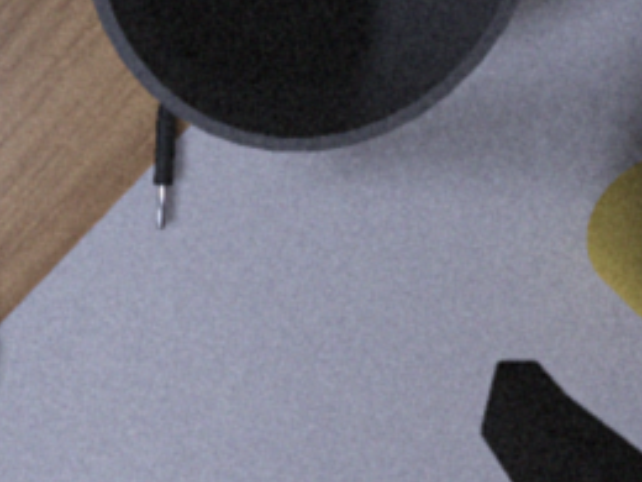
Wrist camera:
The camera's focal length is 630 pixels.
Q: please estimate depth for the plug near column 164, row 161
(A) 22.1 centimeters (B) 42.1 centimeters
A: (A)
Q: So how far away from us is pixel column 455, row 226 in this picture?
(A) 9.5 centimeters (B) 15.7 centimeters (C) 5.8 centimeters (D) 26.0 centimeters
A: (D)
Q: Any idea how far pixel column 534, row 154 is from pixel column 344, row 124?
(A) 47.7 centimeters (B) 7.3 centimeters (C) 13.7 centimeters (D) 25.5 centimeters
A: (C)
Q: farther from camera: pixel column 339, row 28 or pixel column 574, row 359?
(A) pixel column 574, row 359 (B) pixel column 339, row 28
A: (A)
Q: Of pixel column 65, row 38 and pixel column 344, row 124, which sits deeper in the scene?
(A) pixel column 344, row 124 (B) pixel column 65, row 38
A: (B)
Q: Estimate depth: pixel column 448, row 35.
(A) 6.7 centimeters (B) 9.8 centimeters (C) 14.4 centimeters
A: (C)
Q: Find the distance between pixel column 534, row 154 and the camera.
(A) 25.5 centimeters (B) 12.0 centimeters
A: (A)
